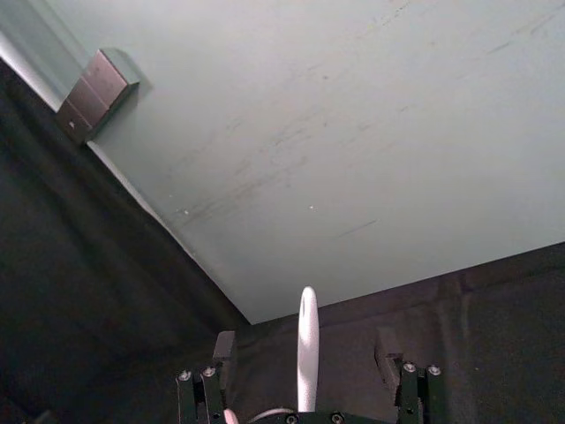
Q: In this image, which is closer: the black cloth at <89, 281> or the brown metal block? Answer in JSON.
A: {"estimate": "brown metal block"}
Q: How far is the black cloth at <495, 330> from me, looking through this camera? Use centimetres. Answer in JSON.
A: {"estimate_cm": 30.1}
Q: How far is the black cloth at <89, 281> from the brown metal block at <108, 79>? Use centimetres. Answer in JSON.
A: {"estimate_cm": 49.2}
